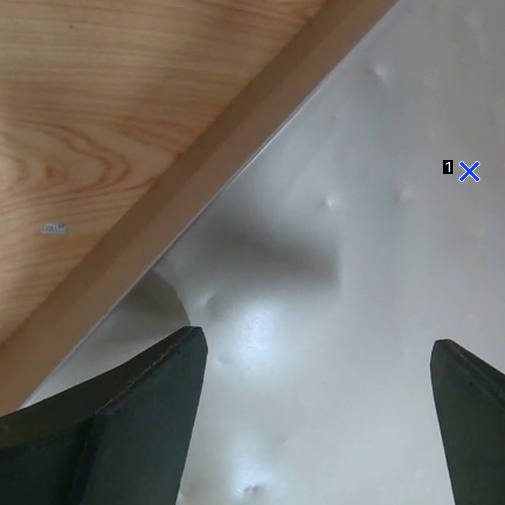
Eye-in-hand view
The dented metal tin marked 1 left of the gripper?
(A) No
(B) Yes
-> (A)
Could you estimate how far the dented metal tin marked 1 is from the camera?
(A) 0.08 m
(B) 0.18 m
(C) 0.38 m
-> (B)
